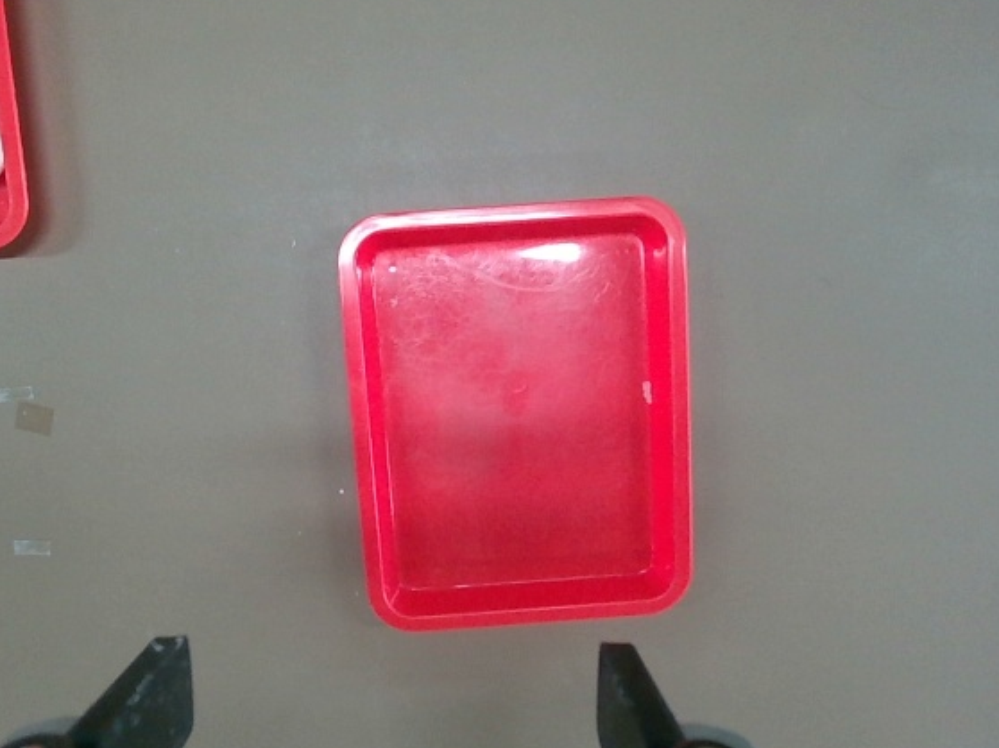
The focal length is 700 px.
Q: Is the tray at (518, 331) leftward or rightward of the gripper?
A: Right.
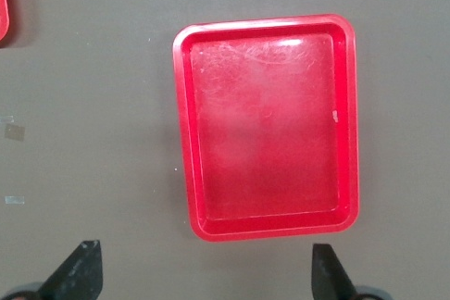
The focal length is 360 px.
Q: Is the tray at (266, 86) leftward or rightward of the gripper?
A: Right.
